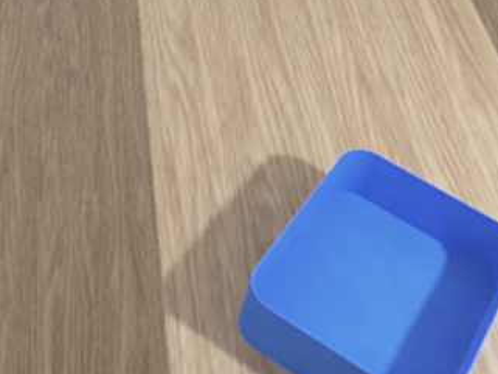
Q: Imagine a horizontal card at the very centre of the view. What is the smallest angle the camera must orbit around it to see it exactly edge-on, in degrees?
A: 50
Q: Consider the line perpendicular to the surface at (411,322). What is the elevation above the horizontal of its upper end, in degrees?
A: 90
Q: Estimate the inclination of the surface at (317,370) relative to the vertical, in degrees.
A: 0
